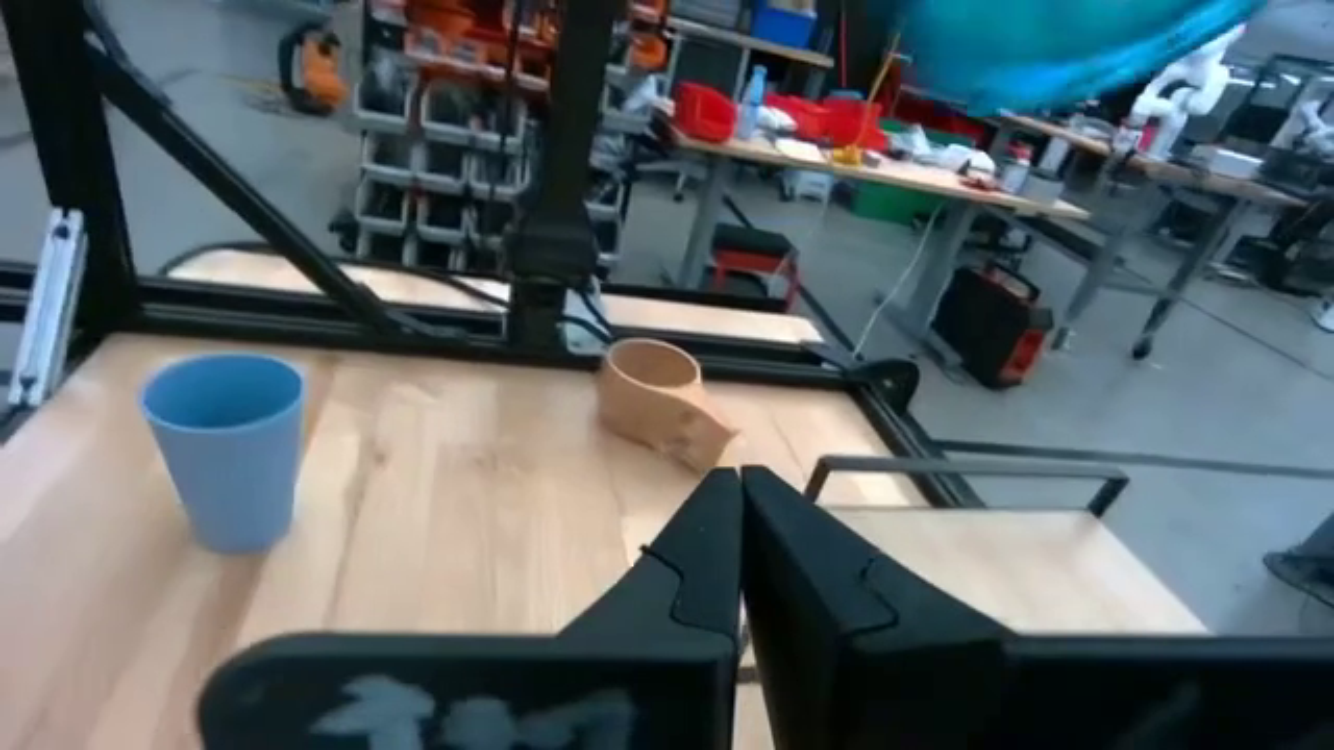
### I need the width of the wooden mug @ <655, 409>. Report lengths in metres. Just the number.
0.093

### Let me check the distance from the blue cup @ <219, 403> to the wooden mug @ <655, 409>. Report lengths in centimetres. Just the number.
31.5

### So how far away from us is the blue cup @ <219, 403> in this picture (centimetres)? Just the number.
41.5

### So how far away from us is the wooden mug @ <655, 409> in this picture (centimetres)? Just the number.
58.1

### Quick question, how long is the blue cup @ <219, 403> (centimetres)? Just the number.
12.1

